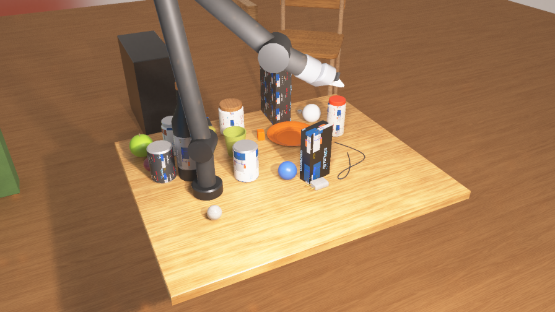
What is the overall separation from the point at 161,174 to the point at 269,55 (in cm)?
55.4

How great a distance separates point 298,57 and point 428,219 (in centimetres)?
142.8

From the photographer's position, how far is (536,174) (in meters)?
2.473

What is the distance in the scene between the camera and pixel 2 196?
230.4cm

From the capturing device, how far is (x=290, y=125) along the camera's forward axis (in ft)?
5.362

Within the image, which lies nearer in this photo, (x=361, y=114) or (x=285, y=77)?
(x=285, y=77)

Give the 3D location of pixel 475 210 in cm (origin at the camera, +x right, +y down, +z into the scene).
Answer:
(95.1, 26.3, 222.1)

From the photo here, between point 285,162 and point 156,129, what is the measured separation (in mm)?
1571

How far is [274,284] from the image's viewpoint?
6.028ft

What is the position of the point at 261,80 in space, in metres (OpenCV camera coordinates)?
(-0.057, -0.275, 1.679)

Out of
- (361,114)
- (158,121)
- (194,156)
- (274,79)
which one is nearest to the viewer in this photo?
(194,156)

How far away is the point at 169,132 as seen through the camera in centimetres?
143.6

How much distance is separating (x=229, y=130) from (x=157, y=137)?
11.09 inches

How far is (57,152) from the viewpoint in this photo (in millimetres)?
2661

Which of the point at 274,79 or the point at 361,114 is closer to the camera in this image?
the point at 274,79

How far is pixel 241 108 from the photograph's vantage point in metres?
1.567

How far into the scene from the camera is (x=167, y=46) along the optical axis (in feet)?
3.552
